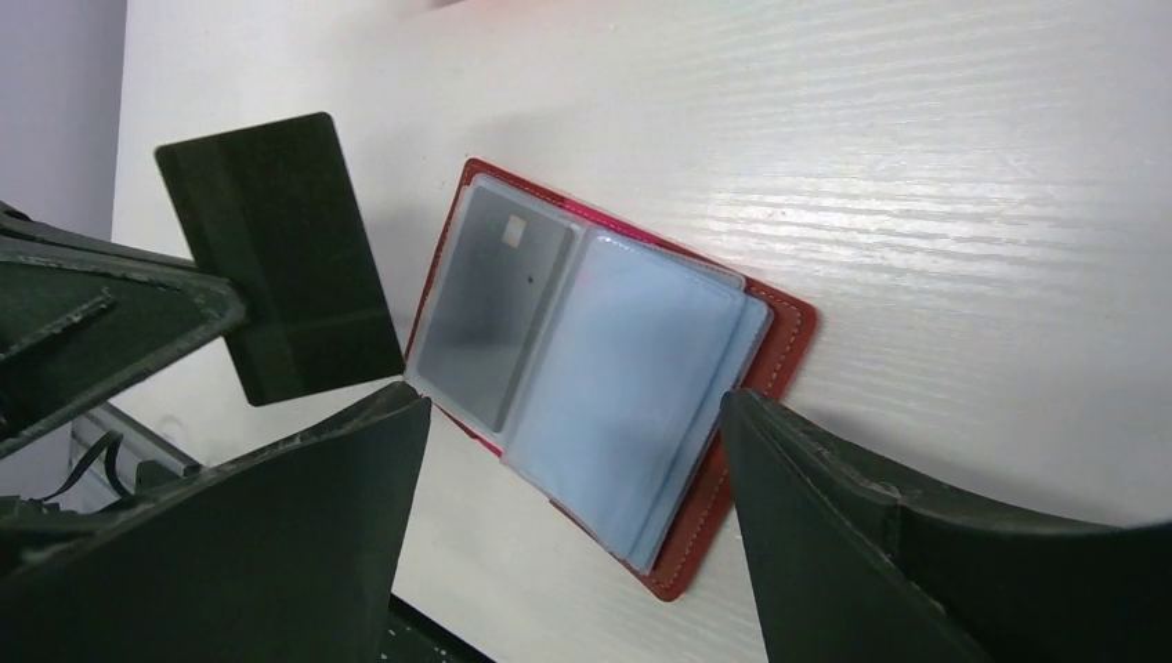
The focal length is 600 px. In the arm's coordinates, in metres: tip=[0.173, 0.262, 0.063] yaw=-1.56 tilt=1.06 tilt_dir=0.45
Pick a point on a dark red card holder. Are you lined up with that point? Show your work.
Dark red card holder: pixel (705, 504)
Spot straight below the gripper: (667, 391)
Error right in the image ≈ 0.012 m
Error up in the image ≈ -0.034 m
Image right, in the arm's axes = (cos(yaw), sin(yaw)) = (cos(-1.56), sin(-1.56)) = (0.011, -1.000)
Image up, in the arm's axes = (-sin(yaw), cos(yaw)) = (1.000, 0.011)
Move = error right × image right + error up × image up = 0.012 × (0.011, -1.000) + (-0.034) × (1.000, 0.011) = (-0.034, -0.012) m
Goal = tip + move = (0.173, 0.262) + (-0.034, -0.012) = (0.139, 0.250) m
Length of the move = √((-0.034)² + (-0.012)²) = 0.036 m
Lined up (within 0.02 m)? 0.036 ≥ 0.02, so no
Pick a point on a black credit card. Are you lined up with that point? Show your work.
Black credit card: pixel (257, 180)
Spot straight below the gripper: (667, 391)
Error right in the image ≈ -0.093 m
Error up in the image ≈ 0.065 m
Image right, in the arm's axes = (cos(yaw), sin(yaw)) = (cos(-1.56), sin(-1.56)) = (0.011, -1.000)
Image up, in the arm's axes = (-sin(yaw), cos(yaw)) = (1.000, 0.011)
Move = error right × image right + error up × image up = -0.093 × (0.011, -1.000) + 0.065 × (1.000, 0.011) = (0.064, 0.094) m
Goal = tip + move = (0.173, 0.262) + (0.064, 0.094) = (0.237, 0.356) m
Length of the move = √(0.064² + 0.094²) = 0.114 m
Lined up (within 0.02 m)? 0.114 ≥ 0.02, so no
